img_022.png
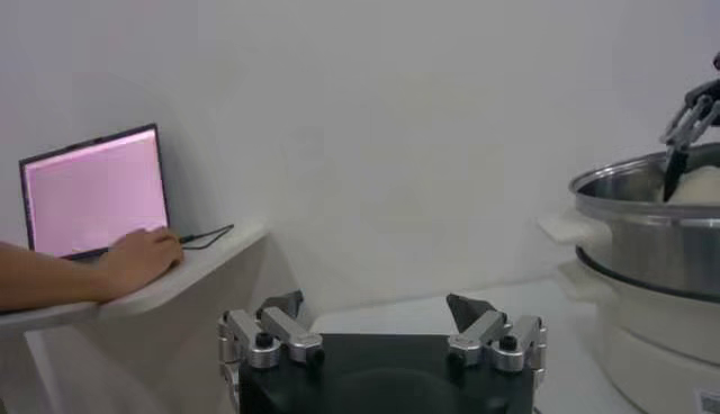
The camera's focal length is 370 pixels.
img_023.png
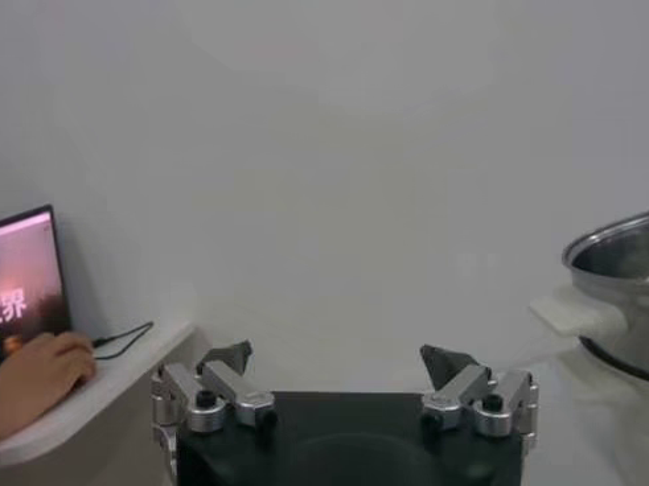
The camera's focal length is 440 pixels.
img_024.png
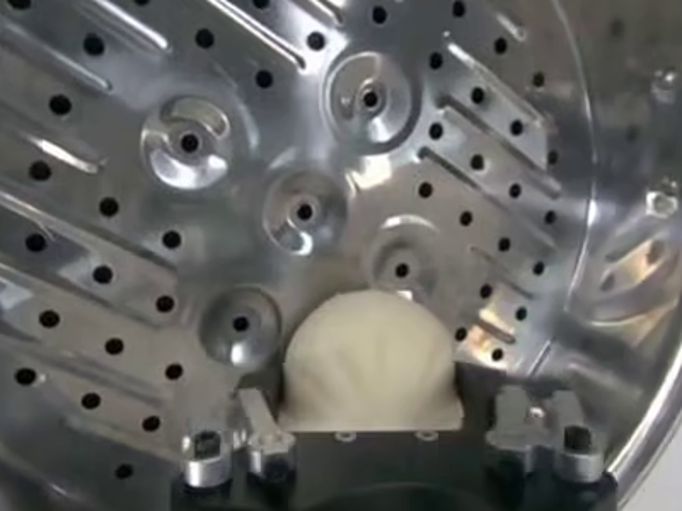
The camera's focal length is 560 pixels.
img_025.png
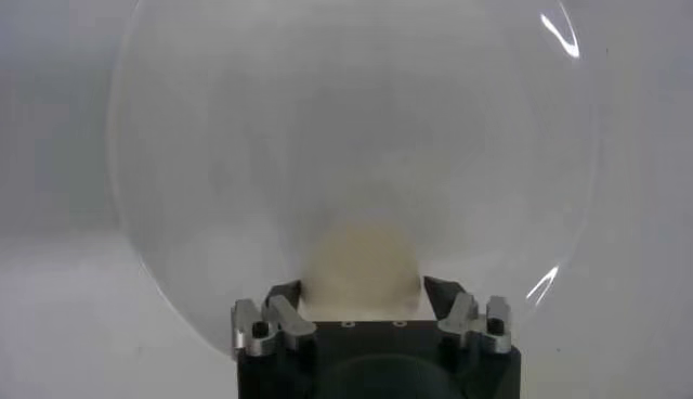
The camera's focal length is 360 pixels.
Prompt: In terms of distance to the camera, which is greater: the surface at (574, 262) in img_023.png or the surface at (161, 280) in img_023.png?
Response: Probably the surface at (161, 280) in img_023.png.

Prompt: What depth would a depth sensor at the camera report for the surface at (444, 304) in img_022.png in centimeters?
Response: 67 cm or so.

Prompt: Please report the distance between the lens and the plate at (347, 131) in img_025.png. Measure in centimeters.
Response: About 23 cm from the camera.

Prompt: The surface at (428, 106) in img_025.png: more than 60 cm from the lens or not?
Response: No

